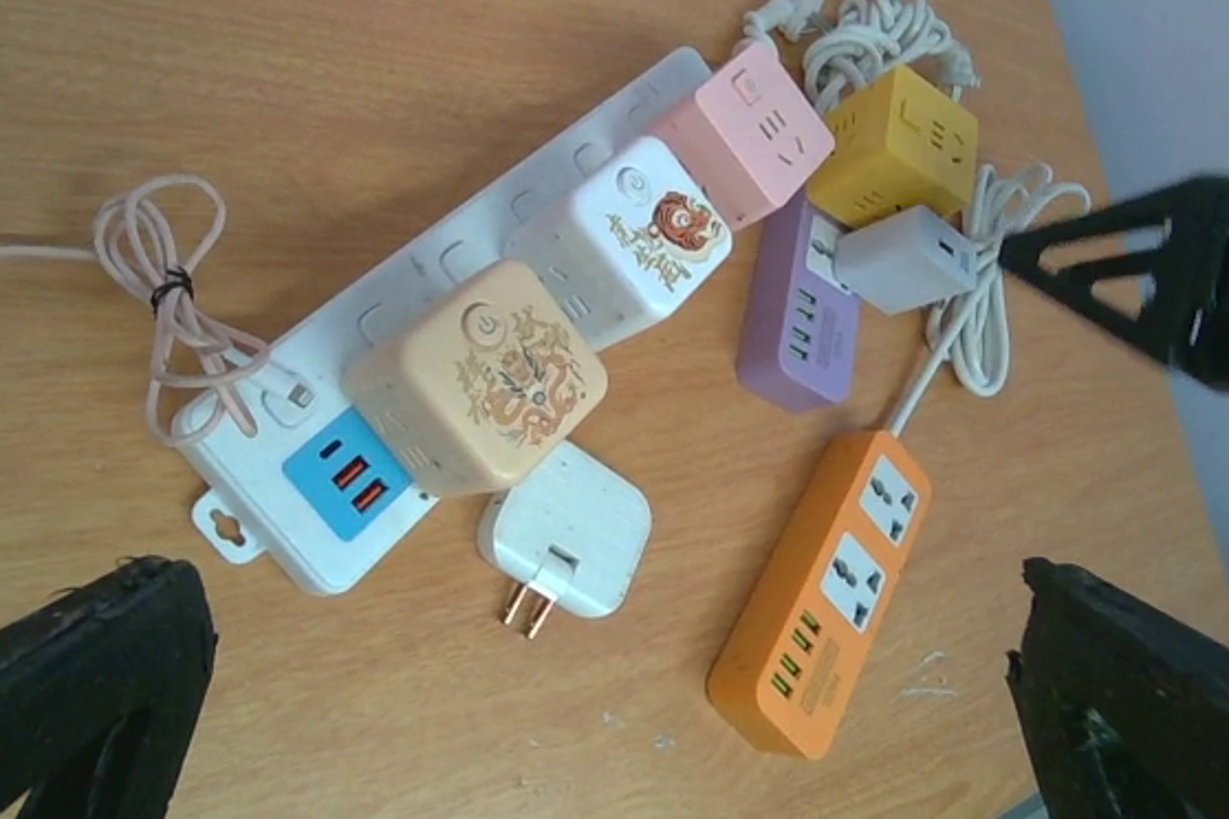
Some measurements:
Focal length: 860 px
Query: If the robot exchanged the positions of the white oblong charger block seen at <899, 256> and the long white power strip, would the long white power strip appear on the left or right of the white oblong charger block seen at <899, 256>?
Result: Right.
Query: To slide the long white power strip horizontally in the image until it touches the white oblong charger block seen at <899, 256>, which way does the long white power strip move, left or right?
Result: Right.
Query: To touch the cream cube adapter and then the purple socket bar, should the gripper travel to the right or left?
Result: Right.
Query: If the photo is trimmed a little at a time from the top, which of the long white power strip or the cream cube adapter gets cut off first?
Result: The long white power strip.
Query: If the photo is trimmed a little at a time from the top, which of the long white power strip or the purple socket bar gets cut off first?
Result: The long white power strip.
Query: If image x increased to the left instead, would the x of the cream cube adapter minus the x of the purple socket bar be negative or positive?
Result: Positive.
